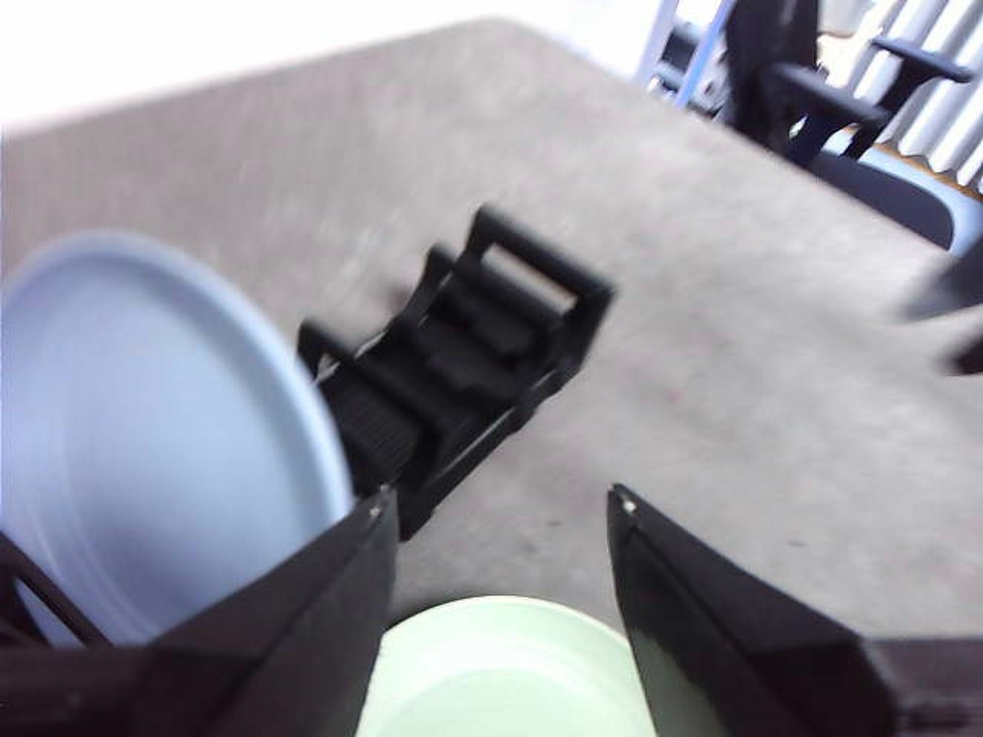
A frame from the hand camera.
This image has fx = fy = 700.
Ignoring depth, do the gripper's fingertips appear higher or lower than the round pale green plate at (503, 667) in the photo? higher
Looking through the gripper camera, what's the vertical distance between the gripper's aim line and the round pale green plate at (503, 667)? 193 millimeters down
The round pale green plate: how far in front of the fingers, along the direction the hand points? approximately 163 millimeters
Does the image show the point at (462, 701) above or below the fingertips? below
